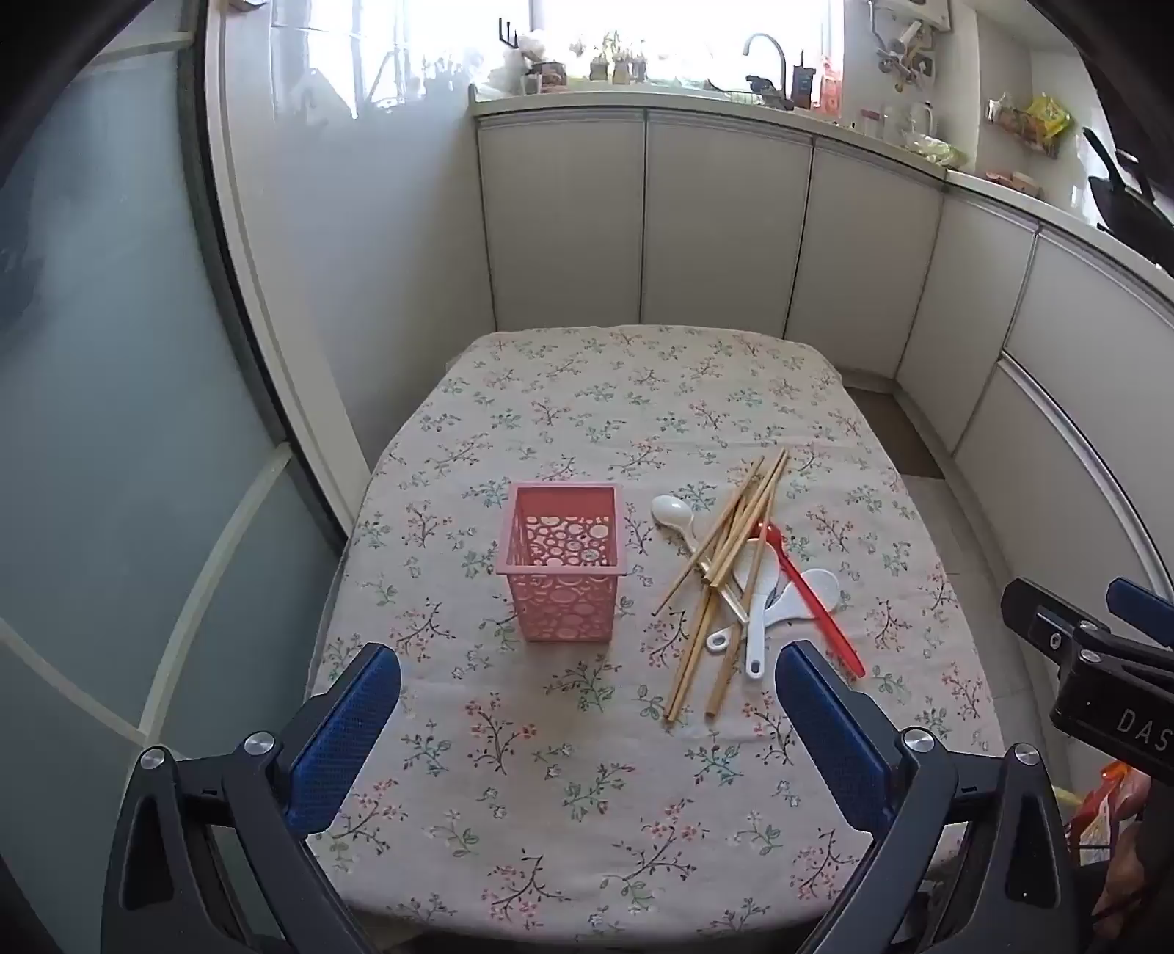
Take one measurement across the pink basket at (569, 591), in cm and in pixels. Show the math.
Physical size ≈ 11.6 cm
Edges: (559, 641), (561, 483)
Size in the image = √((561 - 559)² + (641 - 483)²) = 158 px
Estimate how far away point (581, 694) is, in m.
0.309
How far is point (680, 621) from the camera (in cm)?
34.8
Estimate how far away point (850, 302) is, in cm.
97.6
